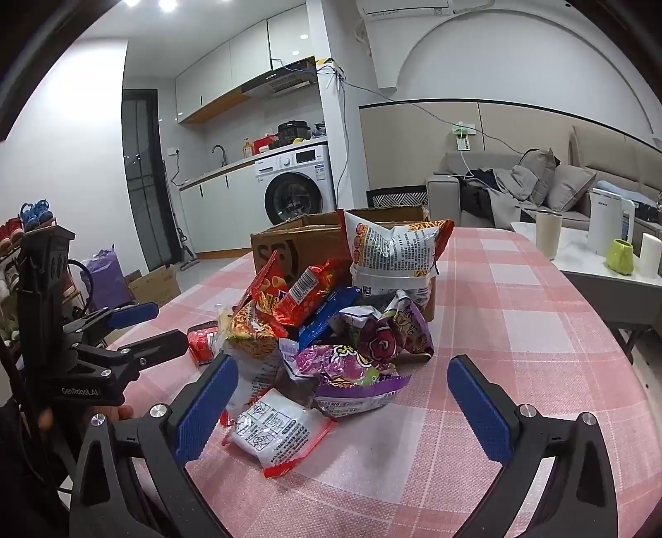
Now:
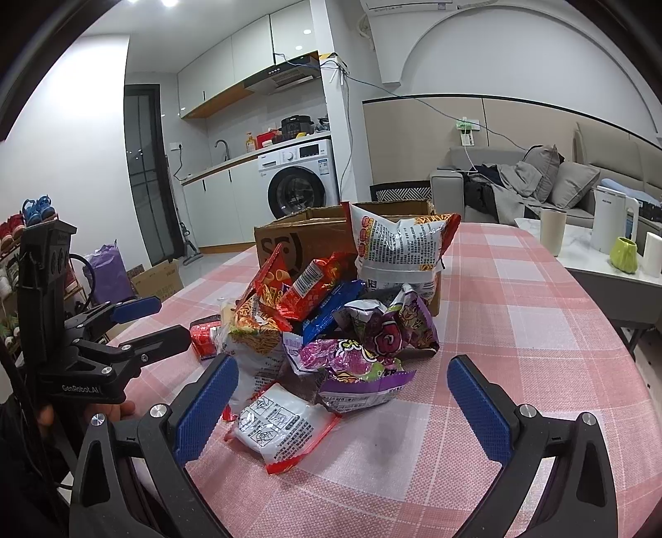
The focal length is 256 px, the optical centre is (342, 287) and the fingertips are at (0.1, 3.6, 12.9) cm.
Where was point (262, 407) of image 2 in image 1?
[259, 412]
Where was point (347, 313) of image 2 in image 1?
[342, 319]
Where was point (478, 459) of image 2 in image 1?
[473, 462]
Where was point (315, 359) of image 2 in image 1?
[311, 364]
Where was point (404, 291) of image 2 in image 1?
[398, 298]
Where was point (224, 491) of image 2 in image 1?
[221, 494]
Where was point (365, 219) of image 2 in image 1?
[359, 226]
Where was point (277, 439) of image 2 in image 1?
[274, 443]
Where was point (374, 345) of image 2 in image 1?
[369, 351]
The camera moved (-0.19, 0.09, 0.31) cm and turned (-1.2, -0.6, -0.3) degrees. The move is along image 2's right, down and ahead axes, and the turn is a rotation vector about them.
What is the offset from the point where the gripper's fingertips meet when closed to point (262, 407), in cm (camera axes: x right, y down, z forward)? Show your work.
Same point in image 1: (259, 412)
Lens distortion: too large to triangulate
Depth by eye ≈ 18.0 cm
Right of the camera ≈ -6.3 cm
Down from the camera ≈ 9.6 cm
Offset = (right, down, depth) - fingertips = (-6.3, 9.6, 18.0) - (0.1, 3.6, 12.9) = (-6.4, 6.0, 5.1) cm
Between the fingers? no
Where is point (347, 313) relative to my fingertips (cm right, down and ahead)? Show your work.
Same point in image 1: (342, 319)
Lens distortion: small
With the camera's turn undone = (342, 319) rotated by (1.2, 0.6, 0.3) degrees = (345, 314)
Shift in x = 345 - 347 = -2 px, too small to triangulate
Depth by eye ≈ 20.4 cm
Right of the camera = (x - centre x) · depth / focal length = (347 - 342) · 20.4 / 256 = 0.4 cm
Down from the camera = (y - centre y) · depth / focal length = (313 - 287) · 20.4 / 256 = 2.1 cm
Offset = (right, down, depth) - fingertips = (0.4, 2.1, 20.4) - (0.1, 3.6, 12.9) = (0.3, -1.5, 7.5) cm
Between the fingers? no
